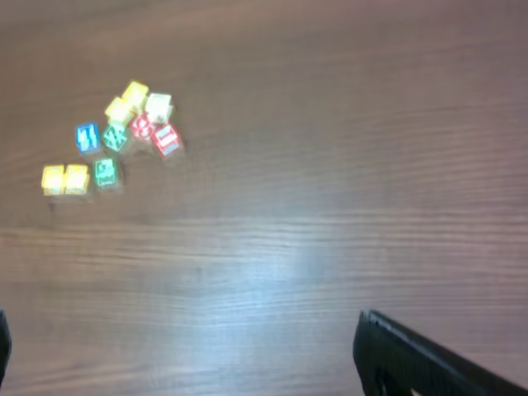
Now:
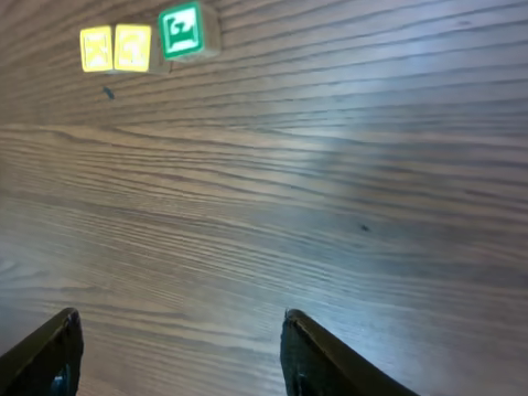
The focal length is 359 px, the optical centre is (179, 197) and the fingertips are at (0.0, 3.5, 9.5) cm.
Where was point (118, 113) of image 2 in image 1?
[56, 218]
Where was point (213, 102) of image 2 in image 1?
[117, 209]
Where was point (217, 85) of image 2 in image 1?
[120, 201]
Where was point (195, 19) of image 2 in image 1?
[112, 163]
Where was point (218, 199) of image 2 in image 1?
[115, 266]
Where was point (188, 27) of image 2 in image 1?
[108, 167]
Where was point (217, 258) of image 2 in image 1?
[110, 308]
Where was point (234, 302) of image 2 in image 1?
[122, 341]
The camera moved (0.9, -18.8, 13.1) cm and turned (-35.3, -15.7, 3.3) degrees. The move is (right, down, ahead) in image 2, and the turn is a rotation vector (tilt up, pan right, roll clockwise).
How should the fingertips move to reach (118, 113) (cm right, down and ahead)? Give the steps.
Match in image 1: (56, 218)
Lens distortion: small
Corrected for the turn = (56, 218) rotated by (35.3, 15.7, -3.3) degrees = (145, -17)
Disparity in y = -17 - 113 = -130 px
Pixels from centre = -17 - 197 = -214 px
Depth = (focal length * move down - pixels from centre * move ahead) / disparity = (359 * (-18.8) - (-214) * 13.1) / (-130) = (-6749.2 - (-2803.4)) / (-130) = -3945.8 / (-130) = 30.4 cm
Right of the camera = (x - centre x) * depth / focal length = (118 - 179) * 30.4 / 359 = -5.2 cm
Down from the camera = (y - centre y) * depth / focal length = (113 - 197) * 30.4 / 359 = -7.1 cm
Offset = (right, down, depth) - fingertips = (-5.2, -7.1, 30.4) - (0.0, 3.5, 9.5) = (-5.2, -10.6, 20.9) cm
If I closed now, would that point be between the fingertips? no
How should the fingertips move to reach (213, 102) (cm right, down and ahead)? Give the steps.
Match in image 1: (117, 209)
Lens distortion: small
Corrected for the turn = (117, 209) rotated by (35.3, 15.7, -3.3) degrees = (211, -38)
Disparity in y = -38 - 102 = -140 px
Pixels from centre = -38 - 197 = -235 px
Depth = (focal length * move down - pixels from centre * move ahead) / disparity = (359 * (-18.8) - (-235) * 13.1) / (-140) = (-6749.2 - (-3078.5)) / (-140) = -3670.7 / (-140) = 26.2 cm
Right of the camera = (x - centre x) * depth / focal length = (213 - 179) * 26.2 / 359 = 2.5 cm
Down from the camera = (y - centre y) * depth / focal length = (102 - 197) * 26.2 / 359 = -6.9 cm
Offset = (right, down, depth) - fingertips = (2.5, -6.9, 26.2) - (0.0, 3.5, 9.5) = (2.5, -10.4, 16.7) cm
If I closed now, would that point be between the fingertips? no
